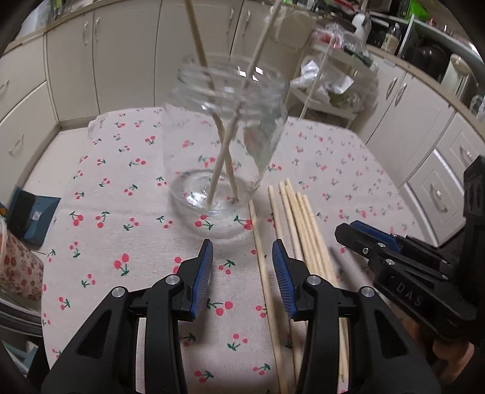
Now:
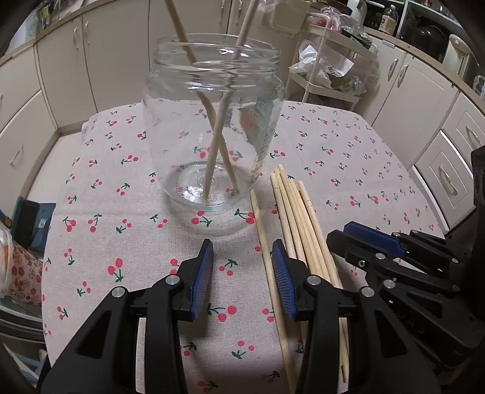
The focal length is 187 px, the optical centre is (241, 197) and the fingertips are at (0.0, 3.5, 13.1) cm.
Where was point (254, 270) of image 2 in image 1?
[249, 270]
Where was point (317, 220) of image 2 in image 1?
[316, 225]
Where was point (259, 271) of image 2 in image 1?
[254, 272]
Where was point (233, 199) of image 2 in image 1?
[233, 207]
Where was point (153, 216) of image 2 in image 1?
[159, 217]
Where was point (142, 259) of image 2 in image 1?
[148, 255]
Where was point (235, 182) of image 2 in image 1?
[236, 192]
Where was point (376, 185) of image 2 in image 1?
[364, 200]
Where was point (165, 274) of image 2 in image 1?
[168, 271]
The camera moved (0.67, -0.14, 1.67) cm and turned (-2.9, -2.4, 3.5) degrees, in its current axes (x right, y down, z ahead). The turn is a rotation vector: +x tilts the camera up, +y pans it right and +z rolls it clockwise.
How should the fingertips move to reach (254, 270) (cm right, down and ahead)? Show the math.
Match in image 1: (249, 270)
Lens distortion: small
Corrected for the turn = (249, 270) rotated by (2.9, 2.4, -3.5) degrees = (261, 259)
Shift in y = 259 - 270 = -11 px
Pixels from centre = 259 - 197 = 62 px
Depth = (focal length × move down - pixels from centre × move ahead) / shift = (187 × (-0.14) - 62 × 1.67) / (-11) = (-26.18 - 103.54) / (-11) = -129.72 / (-11) = 11.8 cm
Right of the camera ≈ 0.9 cm
Down from the camera ≈ 4.9 cm
Offset = (right, down, depth) - fingertips = (0.9, 4.9, 11.8) - (0.0, 3.5, 13.1) = (0.9, 1.4, -1.3) cm
Between the fingers? yes
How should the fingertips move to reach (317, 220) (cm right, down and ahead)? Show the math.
Match in image 1: (316, 225)
Lens distortion: small
Corrected for the turn = (316, 225) rotated by (2.9, 2.4, -3.5) degrees = (326, 211)
Shift in x = 326 - 317 = 9 px, too small to triangulate
Estimated depth ≈ 14.9 cm
Right of the camera ≈ 6.5 cm
Down from the camera ≈ 2.0 cm
Offset = (right, down, depth) - fingertips = (6.5, 2.0, 14.9) - (0.0, 3.5, 13.1) = (6.5, -1.5, 1.8) cm
Between the fingers? no
